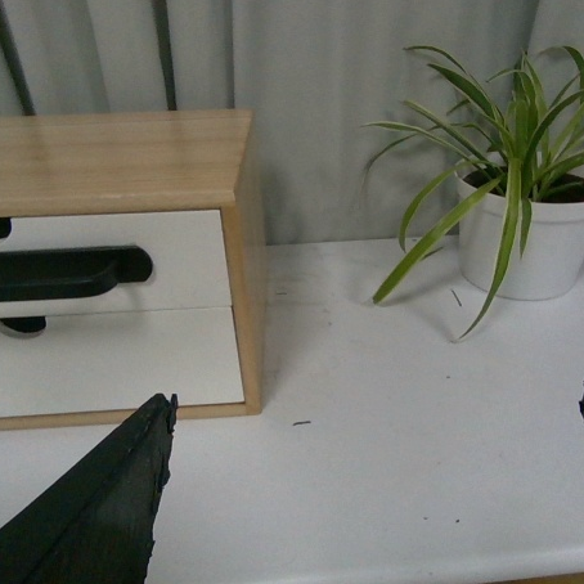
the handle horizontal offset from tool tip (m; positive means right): -0.205
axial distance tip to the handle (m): 0.219
